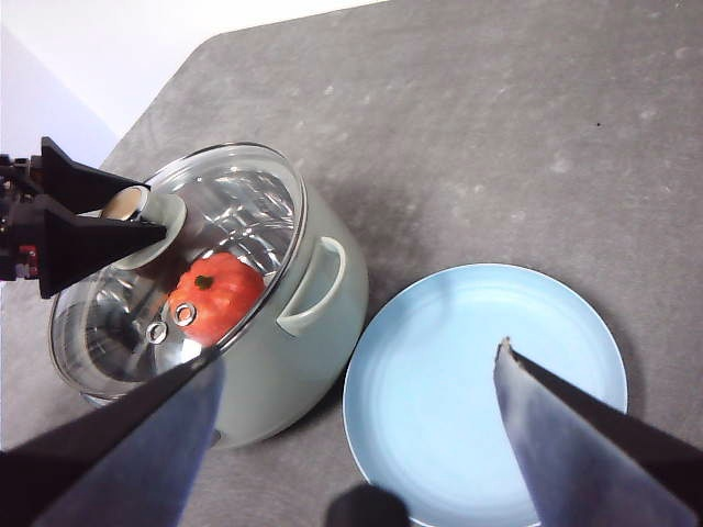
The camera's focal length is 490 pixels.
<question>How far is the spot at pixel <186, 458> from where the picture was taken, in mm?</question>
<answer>79 mm</answer>
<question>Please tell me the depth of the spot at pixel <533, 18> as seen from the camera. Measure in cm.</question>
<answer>59.4 cm</answer>
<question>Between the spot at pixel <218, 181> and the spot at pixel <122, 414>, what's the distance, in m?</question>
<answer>0.408 m</answer>
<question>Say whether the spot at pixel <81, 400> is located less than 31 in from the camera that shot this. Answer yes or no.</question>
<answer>yes</answer>
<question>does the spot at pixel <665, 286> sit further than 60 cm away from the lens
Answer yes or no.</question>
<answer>no</answer>
